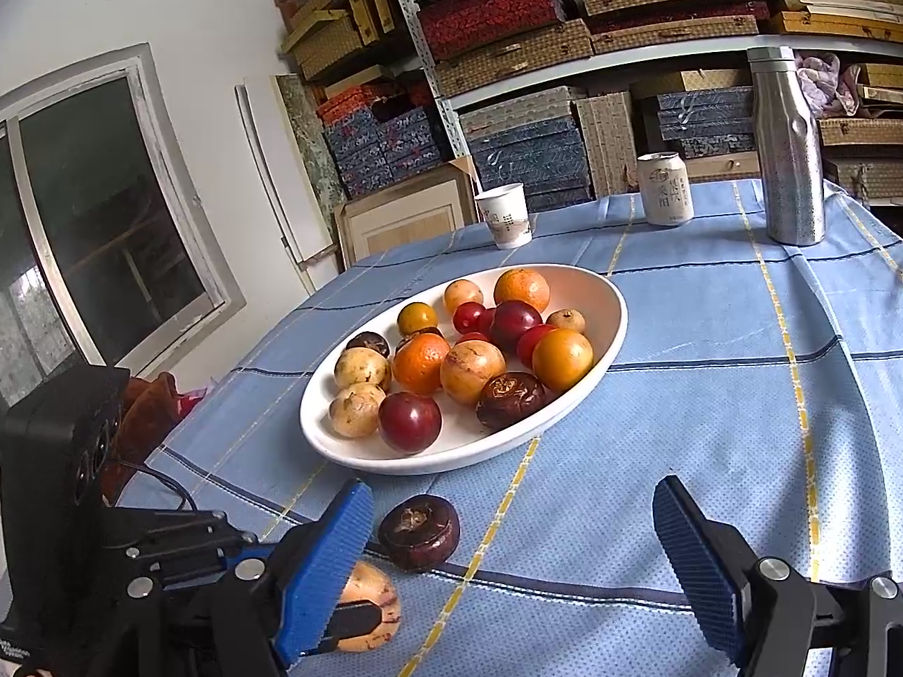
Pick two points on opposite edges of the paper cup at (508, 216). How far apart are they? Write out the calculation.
Physical size ≈ 6.1 cm
Opposite edges: (484, 222), (526, 212)
Size in pixels = √((526 - 484)² + (222 - 212)²) = 43 px
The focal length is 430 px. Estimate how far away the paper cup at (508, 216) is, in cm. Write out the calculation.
Distance from the camera = focal length · physical size / size in pixels = 430 · 6.1 / 43 = 61.0 cm
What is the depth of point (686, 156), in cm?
113.4
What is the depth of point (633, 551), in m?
0.17
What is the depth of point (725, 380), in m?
0.24
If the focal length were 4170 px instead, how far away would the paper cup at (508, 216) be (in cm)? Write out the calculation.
Distance from the camera = focal length · physical size / size in pixels = 4170 · 6.1 / 43 = 591.6 cm
